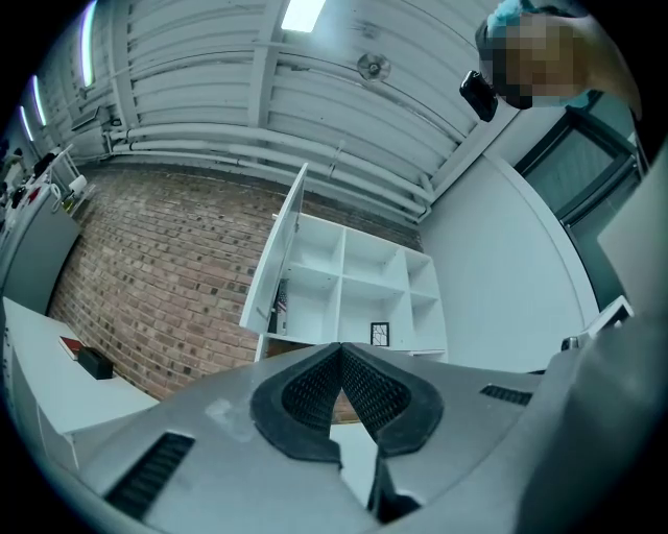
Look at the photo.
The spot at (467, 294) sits 39.6 inches from the camera.
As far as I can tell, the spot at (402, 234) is 63.0 inches from the camera.
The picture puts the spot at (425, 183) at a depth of 55.1 inches.
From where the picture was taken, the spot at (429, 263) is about 42.2 inches away.
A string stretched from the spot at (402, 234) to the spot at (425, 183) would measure 23.6 inches.
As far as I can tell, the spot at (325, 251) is 41.3 inches from the camera.
